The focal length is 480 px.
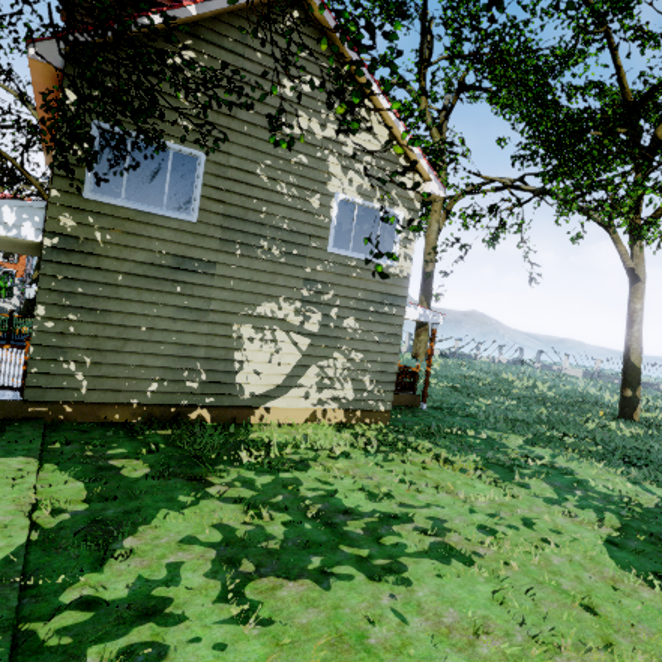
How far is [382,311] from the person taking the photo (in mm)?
12162

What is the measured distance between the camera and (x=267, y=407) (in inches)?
432

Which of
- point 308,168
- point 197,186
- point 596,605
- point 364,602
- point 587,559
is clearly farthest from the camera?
point 308,168

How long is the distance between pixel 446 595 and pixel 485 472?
188 inches

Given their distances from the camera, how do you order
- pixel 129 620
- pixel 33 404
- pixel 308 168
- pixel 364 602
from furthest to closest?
pixel 308 168, pixel 33 404, pixel 364 602, pixel 129 620

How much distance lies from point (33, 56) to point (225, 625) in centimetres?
903

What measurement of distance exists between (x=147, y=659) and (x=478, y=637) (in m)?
2.64

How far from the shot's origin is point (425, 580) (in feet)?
16.2

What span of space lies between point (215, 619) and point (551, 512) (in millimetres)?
5618

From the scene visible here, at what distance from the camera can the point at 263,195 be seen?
10469 millimetres

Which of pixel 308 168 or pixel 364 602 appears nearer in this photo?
pixel 364 602

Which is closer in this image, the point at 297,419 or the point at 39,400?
the point at 39,400

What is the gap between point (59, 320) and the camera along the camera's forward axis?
8.93 m

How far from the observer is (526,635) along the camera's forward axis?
418 centimetres

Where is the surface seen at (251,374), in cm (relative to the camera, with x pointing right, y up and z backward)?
(-172, -96, -1071)

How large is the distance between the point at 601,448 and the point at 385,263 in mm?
7979

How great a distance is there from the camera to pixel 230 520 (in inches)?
230

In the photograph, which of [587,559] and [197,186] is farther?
[197,186]

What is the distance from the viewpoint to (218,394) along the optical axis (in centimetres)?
1040

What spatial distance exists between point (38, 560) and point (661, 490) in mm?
10720

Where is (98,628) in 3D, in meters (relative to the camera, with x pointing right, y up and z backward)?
(-1.75, -2.25, -3.74)

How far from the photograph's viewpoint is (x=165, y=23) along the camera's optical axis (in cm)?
642

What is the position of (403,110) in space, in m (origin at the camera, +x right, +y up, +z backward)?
(4.17, 12.59, -27.24)
